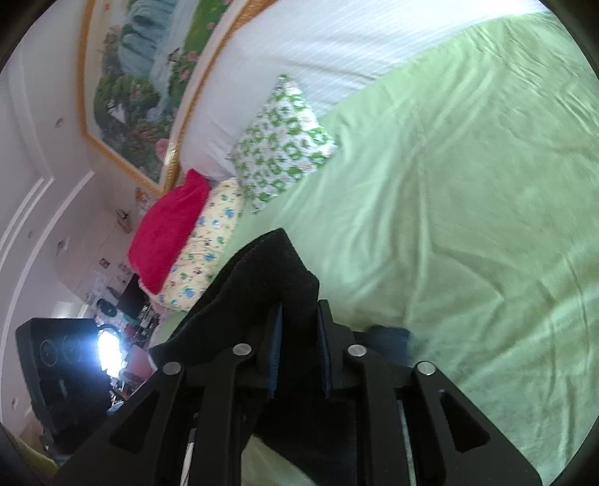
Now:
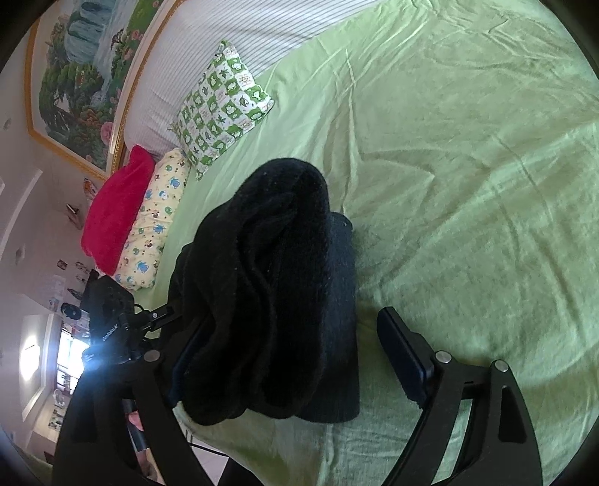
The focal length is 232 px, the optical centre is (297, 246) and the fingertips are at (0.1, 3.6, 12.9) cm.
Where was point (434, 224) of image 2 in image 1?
[490, 354]
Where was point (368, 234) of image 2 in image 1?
[428, 345]
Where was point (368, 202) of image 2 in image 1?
[435, 310]
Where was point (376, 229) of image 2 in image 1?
[437, 344]
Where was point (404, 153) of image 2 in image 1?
[477, 260]
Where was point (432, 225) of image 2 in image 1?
[489, 355]
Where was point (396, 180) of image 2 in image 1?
[465, 293]
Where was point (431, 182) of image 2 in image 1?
[498, 306]
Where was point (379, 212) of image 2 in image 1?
[443, 327]
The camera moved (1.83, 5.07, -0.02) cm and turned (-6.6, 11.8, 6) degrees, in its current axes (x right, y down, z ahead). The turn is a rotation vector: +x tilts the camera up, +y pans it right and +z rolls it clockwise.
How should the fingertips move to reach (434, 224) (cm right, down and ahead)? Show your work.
Same point in image 1: (490, 354)
Lens distortion: too large to triangulate
Depth by eye ≈ 11.0 cm
Right of the camera ≈ 7.4 cm
Down from the camera ≈ -1.2 cm
From the fingertips = (right, down, depth) - fingertips = (7.4, -1.2, 11.0) - (0.1, 3.6, 12.9) = (7.3, -4.8, -1.9) cm
Would closing now pinch that exact spot? no
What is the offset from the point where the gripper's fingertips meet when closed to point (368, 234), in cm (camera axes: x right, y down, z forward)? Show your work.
Same point in image 1: (428, 345)
Lens distortion: too large to triangulate
Depth by eye ≈ 14.6 cm
Right of the camera = (x - centre x) × depth / focal length = (368 - 297) × 14.6 / 232 = 4.5 cm
Down from the camera = (y - centre y) × depth / focal length = (234 - 246) × 14.6 / 232 = -0.8 cm
From the fingertips = (right, down, depth) - fingertips = (4.5, -0.8, 14.6) - (0.1, 3.6, 12.9) = (4.4, -4.4, 1.7) cm
Would closing now pinch that exact spot? no
